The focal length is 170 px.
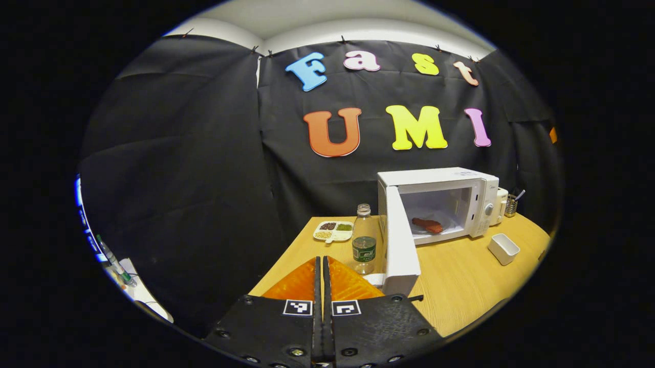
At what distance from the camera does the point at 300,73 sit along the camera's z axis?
0.739 metres

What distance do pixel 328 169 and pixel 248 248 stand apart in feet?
2.035

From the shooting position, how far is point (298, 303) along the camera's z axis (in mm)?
64

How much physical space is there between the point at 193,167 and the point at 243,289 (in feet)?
2.475

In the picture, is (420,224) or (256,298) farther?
(420,224)

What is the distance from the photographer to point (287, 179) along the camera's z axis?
0.859m

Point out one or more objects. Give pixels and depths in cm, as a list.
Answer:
- food (427, 225): 45.5 cm
- microwave (439, 202): 55.1 cm

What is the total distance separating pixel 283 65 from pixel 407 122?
853 millimetres

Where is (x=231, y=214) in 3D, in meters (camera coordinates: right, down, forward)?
(-0.440, 0.144, 0.653)

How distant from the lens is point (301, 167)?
2.718 feet

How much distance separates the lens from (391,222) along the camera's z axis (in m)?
0.196

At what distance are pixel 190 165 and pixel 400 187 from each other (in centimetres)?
76.0

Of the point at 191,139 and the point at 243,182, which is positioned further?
the point at 243,182

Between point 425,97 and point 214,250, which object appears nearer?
point 214,250

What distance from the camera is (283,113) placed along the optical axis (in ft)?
2.584

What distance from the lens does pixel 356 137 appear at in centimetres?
78.2

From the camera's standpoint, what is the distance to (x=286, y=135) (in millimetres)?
804

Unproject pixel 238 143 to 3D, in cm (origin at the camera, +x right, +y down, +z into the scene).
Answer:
(-42.2, -23.4, 67.8)
